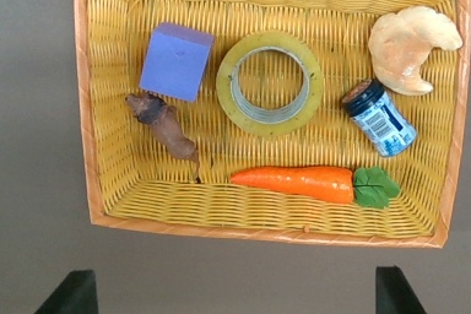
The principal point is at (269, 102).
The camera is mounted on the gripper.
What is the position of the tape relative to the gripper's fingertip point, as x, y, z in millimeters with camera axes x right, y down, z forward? (3, -39, 341)
